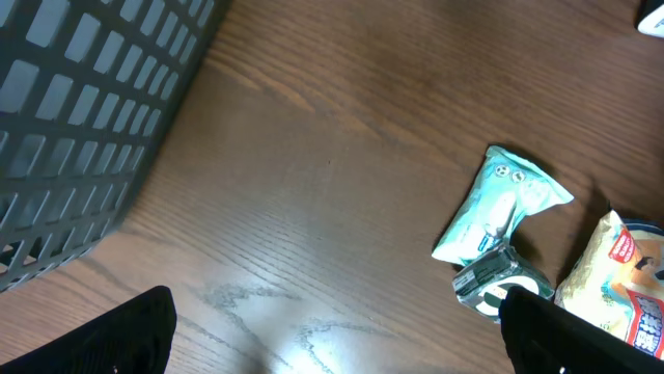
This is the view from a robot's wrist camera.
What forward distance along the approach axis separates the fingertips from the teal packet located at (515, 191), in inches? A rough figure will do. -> 8 in
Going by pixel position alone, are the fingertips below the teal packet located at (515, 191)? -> yes
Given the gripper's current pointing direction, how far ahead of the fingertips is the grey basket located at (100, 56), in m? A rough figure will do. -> 0.14 m
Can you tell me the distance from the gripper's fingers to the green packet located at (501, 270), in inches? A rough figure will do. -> 10 in
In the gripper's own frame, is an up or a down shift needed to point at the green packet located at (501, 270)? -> down
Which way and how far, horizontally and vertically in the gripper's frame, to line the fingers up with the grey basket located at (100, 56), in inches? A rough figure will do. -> left: 5 in, up: 2 in
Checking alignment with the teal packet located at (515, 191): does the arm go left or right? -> right
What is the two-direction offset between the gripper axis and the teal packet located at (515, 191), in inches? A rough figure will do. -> right: 7 in, down: 3 in
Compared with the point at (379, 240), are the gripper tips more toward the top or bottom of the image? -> bottom
